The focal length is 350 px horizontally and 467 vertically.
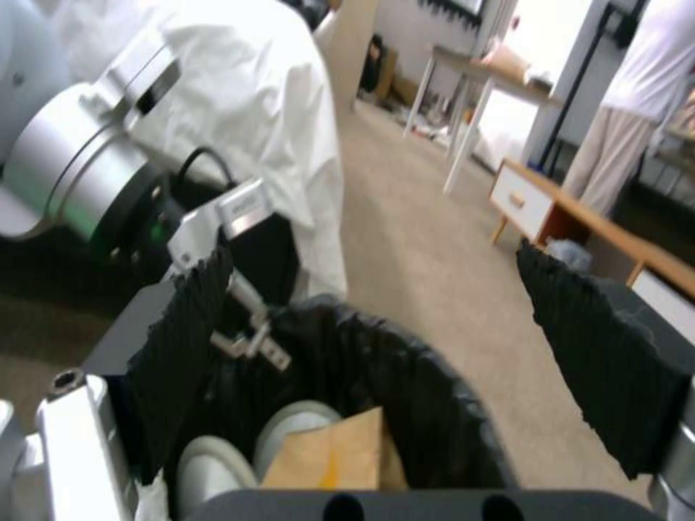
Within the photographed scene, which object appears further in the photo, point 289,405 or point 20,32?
point 289,405

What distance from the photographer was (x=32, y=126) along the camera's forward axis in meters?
0.214

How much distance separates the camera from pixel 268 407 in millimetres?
308

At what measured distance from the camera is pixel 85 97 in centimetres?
23.4

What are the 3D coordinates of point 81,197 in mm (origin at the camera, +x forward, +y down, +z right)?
(230, -31, -174)

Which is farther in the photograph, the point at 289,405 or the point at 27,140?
the point at 289,405

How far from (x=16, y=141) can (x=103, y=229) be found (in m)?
0.058

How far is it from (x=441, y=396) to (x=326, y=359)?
10.2 cm

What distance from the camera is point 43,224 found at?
24.0cm

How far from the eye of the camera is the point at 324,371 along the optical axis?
1.028 ft

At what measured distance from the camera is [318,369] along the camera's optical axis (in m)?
0.313

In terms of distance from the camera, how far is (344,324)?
307mm

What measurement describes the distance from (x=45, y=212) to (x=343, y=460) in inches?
9.70

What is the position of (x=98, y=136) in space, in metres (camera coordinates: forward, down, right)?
(0.232, -0.062, -0.165)

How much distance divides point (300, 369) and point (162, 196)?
0.153 metres

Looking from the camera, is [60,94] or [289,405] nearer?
[60,94]

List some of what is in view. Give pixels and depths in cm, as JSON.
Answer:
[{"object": "bin", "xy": [434, 405], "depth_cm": 26.9}]

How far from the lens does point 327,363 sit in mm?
312
